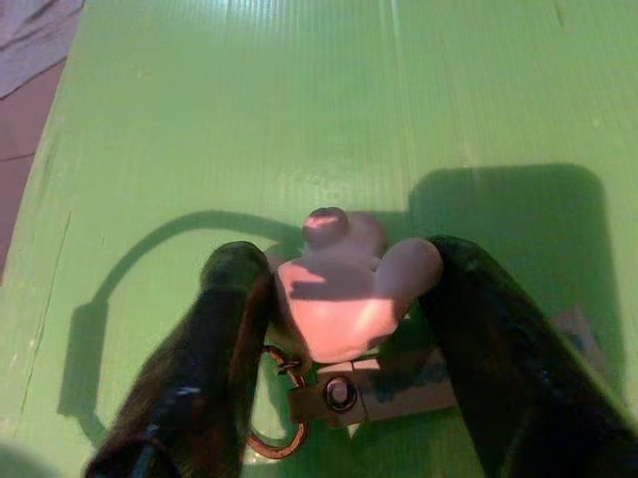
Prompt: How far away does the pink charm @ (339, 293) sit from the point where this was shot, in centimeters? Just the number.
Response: 8.9

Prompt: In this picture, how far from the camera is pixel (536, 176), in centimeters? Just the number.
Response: 11.3

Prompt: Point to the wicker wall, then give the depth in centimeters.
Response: Not in the image

